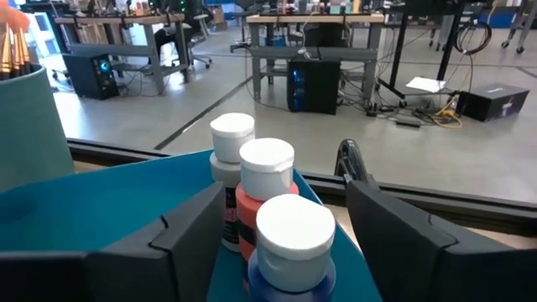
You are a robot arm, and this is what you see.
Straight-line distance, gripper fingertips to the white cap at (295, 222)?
2.0 centimetres
